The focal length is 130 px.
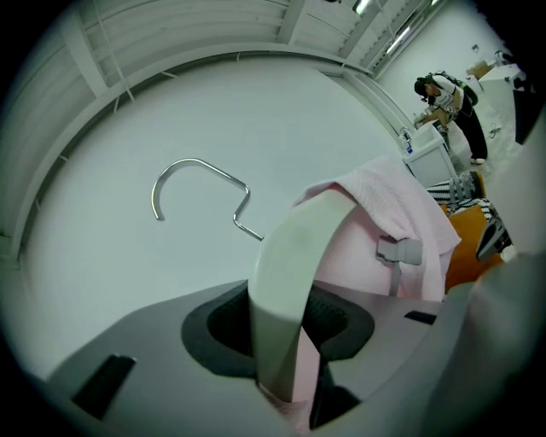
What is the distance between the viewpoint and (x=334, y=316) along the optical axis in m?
0.053

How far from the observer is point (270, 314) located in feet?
0.231

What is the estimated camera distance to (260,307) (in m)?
0.073

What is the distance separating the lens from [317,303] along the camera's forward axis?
0.065 m
